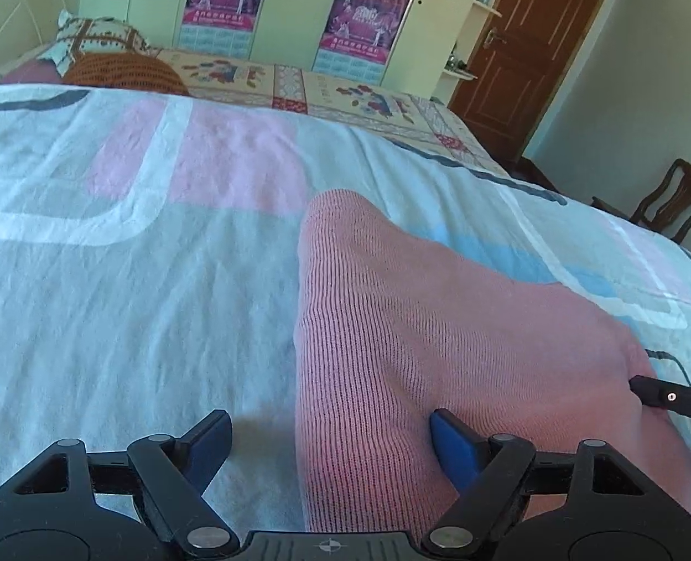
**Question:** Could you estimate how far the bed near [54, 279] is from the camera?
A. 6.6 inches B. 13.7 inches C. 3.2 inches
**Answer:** A

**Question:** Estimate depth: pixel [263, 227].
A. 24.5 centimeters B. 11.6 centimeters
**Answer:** A

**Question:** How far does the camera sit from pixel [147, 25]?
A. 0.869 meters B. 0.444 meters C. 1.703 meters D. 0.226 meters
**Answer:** C

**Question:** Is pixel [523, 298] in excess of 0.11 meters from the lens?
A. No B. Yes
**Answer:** B

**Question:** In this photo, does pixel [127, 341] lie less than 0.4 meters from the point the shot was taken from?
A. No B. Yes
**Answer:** B

